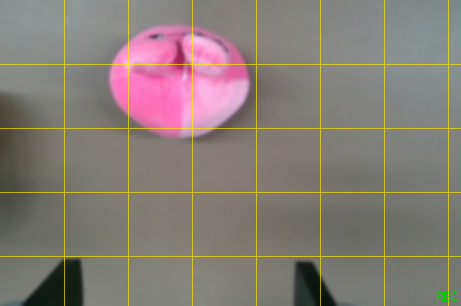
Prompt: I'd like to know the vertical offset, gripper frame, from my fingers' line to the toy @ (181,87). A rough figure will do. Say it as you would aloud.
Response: Four inches up.

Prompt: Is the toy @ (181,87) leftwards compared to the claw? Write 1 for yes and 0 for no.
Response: 1

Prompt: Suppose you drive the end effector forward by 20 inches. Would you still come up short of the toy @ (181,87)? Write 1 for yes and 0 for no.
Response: 0

